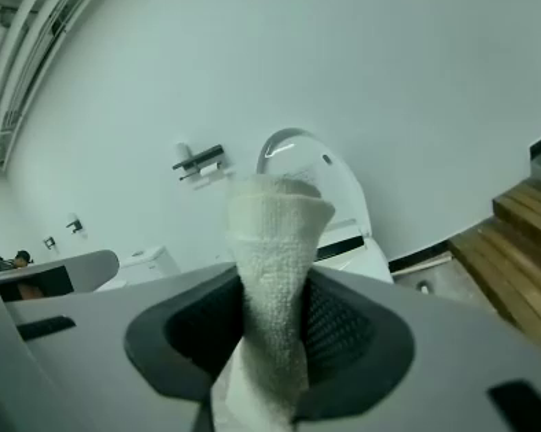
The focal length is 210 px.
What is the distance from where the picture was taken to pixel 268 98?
0.859 m

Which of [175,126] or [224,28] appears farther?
[175,126]

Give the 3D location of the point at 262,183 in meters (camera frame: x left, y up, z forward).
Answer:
(0.004, 0.015, 0.097)

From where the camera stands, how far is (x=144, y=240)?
4.820ft

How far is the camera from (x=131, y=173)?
4.034ft

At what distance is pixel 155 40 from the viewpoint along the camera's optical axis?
2.642 ft

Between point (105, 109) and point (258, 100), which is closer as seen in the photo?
point (258, 100)

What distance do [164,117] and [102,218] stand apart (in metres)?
1.149

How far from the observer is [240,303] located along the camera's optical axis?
101mm

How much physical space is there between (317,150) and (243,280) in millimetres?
786

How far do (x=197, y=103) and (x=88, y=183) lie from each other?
126.7 cm

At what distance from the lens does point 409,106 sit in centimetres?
74.8

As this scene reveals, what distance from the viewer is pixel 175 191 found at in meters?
1.204

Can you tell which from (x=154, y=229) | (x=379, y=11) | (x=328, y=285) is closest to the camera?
(x=328, y=285)

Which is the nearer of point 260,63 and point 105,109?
point 260,63

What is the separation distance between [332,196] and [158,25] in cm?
132.1

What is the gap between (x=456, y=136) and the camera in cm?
75.6

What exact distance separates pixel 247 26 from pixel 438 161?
1.151 metres

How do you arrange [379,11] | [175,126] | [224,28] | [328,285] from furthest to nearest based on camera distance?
[175,126]
[224,28]
[379,11]
[328,285]

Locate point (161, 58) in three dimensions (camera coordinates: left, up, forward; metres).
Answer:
(0.624, 0.844, 0.851)

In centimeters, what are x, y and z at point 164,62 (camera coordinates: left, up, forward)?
(60.4, 81.8, 86.0)

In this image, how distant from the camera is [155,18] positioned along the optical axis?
0.741 m

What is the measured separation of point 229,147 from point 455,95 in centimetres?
116.3
